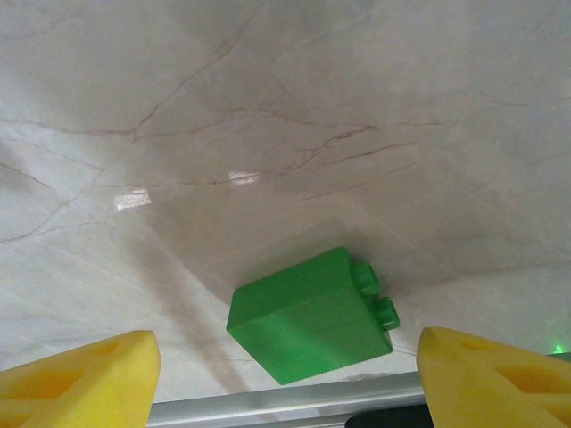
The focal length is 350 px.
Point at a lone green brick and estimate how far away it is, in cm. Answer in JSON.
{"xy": [308, 316], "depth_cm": 9.4}
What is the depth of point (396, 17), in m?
0.07
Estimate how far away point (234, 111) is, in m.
0.08
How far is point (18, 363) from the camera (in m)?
0.14
